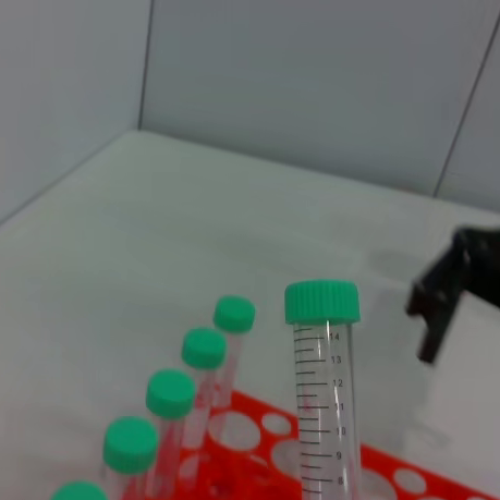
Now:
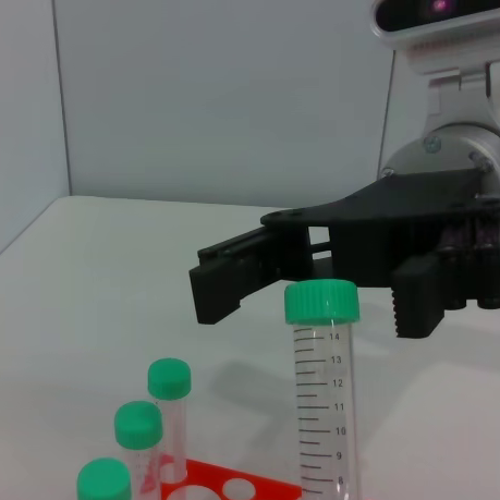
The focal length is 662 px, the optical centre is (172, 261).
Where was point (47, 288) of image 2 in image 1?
[108, 213]
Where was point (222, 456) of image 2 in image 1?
[256, 395]
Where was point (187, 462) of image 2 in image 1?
[233, 391]
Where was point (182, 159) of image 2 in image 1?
[253, 111]
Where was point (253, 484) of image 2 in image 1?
[289, 421]
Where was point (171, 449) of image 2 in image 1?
[221, 378]
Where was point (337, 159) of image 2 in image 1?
[406, 137]
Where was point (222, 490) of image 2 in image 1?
[261, 421]
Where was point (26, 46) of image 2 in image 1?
out of view
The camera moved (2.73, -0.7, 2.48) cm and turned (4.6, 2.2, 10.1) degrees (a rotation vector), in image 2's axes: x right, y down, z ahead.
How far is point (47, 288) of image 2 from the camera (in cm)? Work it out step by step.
Same point in image 1: (108, 213)
Lens distortion: small
Without the rotation = (108, 213) rotated by (-4.6, -2.2, -10.1) degrees = (80, 280)
Disparity in x = 80 − 47 = 33 px
Pixels from centre = 80 − 172 = -92 px
Depth = (focal length × move right − pixels from centre × move ahead) ÷ disparity = (662 × 2.73 − (-92) × 2.48) ÷ 33 = (1807.26 − (-228.16)) ÷ 33 = 2035.42 ÷ 33 = 61.7 cm
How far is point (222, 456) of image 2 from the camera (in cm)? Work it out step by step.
Same point in image 1: (256, 395)
Lens distortion: small
Without the rotation = (256, 395) rotated by (-4.6, -2.2, -10.1) degrees = (259, 435)
Disparity in x = 259 − 222 = 37 px
Pixels from centre = 259 − 172 = 87 px
Depth = (focal length × move right − pixels from centre × move ahead) ÷ disparity = (662 × 2.73 − 87 × 2.48) ÷ 37 = (1807.26 − 215.76) ÷ 37 = 1591.5 ÷ 37 = 43.0 cm
